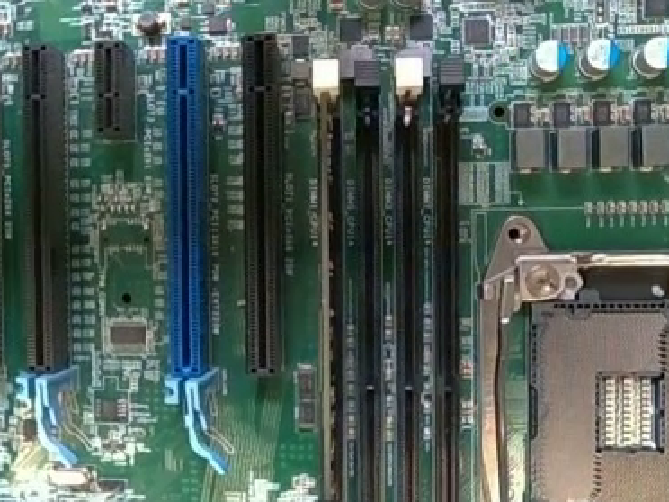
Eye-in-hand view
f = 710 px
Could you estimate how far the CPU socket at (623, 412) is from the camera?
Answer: 7.5 inches
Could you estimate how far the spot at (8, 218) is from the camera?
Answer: 7.7 inches
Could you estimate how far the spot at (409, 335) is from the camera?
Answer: 7.5 inches
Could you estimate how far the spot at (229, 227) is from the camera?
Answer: 7.7 inches
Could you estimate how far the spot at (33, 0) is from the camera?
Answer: 7.7 inches
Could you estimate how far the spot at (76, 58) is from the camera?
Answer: 7.7 inches
